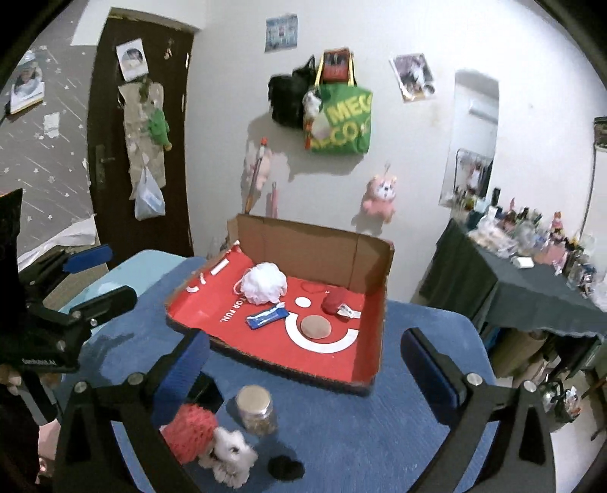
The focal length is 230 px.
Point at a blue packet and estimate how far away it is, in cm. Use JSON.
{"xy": [266, 317], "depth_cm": 40.1}
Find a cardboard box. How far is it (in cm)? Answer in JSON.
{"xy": [315, 243], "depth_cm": 49.0}
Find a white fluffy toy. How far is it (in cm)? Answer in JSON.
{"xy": [230, 455], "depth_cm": 17.3}
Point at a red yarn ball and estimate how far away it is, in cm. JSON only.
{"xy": [335, 300], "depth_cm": 44.2}
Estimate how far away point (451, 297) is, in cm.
92.9
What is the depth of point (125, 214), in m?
1.077
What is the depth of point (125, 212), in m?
1.076
